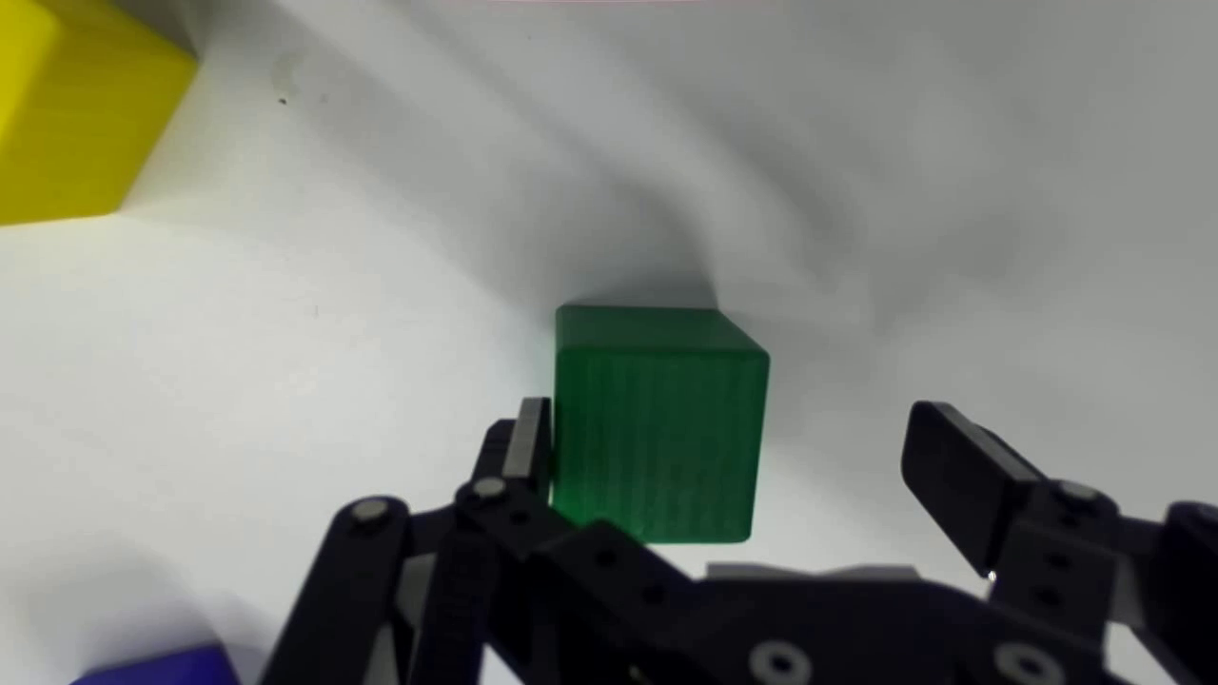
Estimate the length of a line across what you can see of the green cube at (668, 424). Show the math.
True size ≈ 4.9 cm
Edges: (555, 421), (762, 428)
Size in the image = √((762 - 555)² + (428 - 421)²) = 207 px
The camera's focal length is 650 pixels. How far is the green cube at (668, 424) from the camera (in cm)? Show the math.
Distance from the camera = focal length · true size / size in the image = 650 · 4.9 / 207 = 15.4 cm
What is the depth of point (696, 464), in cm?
15.7
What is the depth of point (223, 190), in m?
0.18
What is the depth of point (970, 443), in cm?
13.3
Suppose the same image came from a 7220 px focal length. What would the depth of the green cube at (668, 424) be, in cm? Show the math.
Distance from the camera = focal length · true size / size in the image = 7220 · 4.9 / 207 = 170.9 cm
